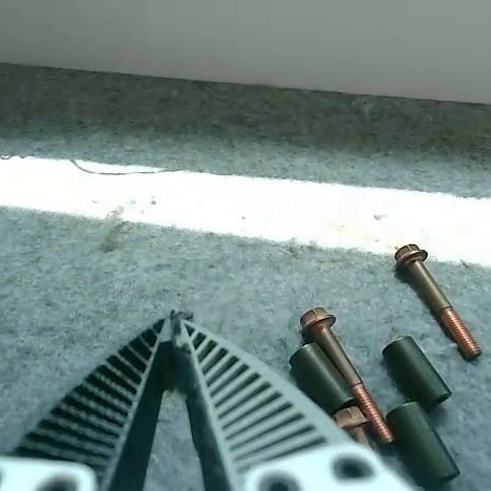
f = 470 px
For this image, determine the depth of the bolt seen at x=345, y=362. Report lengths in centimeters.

Somewhere near 24.3cm.

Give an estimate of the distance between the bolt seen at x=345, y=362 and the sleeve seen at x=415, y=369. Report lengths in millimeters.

Somewhere around 34mm.

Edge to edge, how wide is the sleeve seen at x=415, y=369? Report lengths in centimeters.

Best guess: 2.0cm.

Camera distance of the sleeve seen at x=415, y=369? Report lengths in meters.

The camera is 0.238m from the sleeve seen at x=415, y=369.

